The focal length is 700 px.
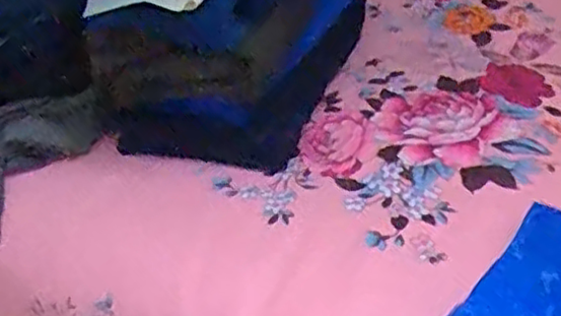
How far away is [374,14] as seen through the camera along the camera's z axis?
2.762 ft

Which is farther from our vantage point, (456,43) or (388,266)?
(456,43)

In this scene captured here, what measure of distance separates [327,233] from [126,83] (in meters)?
0.232

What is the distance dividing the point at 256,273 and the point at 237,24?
9.17 inches

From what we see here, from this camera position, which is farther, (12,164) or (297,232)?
(12,164)

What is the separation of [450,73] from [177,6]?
11.57 inches

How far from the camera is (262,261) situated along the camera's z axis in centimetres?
56.2

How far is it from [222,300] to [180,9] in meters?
0.247

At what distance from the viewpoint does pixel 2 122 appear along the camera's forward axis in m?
0.693

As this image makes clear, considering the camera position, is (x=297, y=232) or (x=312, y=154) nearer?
(x=297, y=232)

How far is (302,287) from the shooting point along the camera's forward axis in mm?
540

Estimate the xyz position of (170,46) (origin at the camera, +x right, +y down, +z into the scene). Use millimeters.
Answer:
(-99, -101, 637)

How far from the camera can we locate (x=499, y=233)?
548mm

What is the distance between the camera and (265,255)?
566 millimetres

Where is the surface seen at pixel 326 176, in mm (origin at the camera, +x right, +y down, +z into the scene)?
(41, 16, 633)

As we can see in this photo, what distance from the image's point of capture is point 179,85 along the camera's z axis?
0.665 metres

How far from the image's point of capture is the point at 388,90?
2.286 feet

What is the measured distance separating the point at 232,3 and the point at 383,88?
0.176 meters

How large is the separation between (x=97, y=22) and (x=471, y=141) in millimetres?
347

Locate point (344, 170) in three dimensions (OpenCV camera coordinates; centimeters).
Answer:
(5.8, 1.1, 63.2)

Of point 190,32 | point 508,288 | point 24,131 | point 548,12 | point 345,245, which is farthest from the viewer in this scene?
point 548,12

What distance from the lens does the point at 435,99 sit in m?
0.687

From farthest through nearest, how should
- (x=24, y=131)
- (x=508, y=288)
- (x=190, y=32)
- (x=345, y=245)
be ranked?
(x=24, y=131), (x=190, y=32), (x=345, y=245), (x=508, y=288)
